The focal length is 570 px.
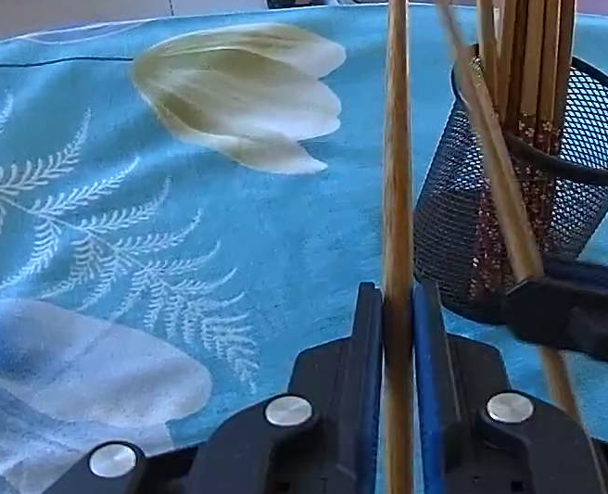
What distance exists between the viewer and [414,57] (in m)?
0.354

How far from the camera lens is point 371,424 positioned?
82mm

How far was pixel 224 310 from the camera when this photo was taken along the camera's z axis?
0.228 meters

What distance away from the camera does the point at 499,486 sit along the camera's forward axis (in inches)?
2.69

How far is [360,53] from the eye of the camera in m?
0.344

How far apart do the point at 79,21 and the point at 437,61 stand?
1.565 meters

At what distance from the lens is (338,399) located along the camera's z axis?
0.086 m

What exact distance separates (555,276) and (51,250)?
197 mm

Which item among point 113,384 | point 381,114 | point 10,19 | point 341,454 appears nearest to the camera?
point 341,454

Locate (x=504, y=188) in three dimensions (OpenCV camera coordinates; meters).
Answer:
(0.049, -0.014, 0.134)

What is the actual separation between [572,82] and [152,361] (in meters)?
0.208

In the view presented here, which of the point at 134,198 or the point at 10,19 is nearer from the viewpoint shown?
the point at 134,198

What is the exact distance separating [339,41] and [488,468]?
319 millimetres

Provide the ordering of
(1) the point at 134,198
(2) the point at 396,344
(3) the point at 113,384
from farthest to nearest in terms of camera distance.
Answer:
(1) the point at 134,198
(3) the point at 113,384
(2) the point at 396,344

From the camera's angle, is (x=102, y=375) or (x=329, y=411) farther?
(x=102, y=375)

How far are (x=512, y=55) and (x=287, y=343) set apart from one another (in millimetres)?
146

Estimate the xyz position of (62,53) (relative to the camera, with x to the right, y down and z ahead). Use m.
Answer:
(-0.142, -0.104, 0.294)

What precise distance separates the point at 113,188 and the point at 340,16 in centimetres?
20.0

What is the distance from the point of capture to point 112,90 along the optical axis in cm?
28.7

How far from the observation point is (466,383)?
87 mm

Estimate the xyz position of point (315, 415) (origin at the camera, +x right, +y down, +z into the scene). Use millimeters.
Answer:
(1, 25, 81)

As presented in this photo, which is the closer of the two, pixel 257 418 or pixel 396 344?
pixel 257 418

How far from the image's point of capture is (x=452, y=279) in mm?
234
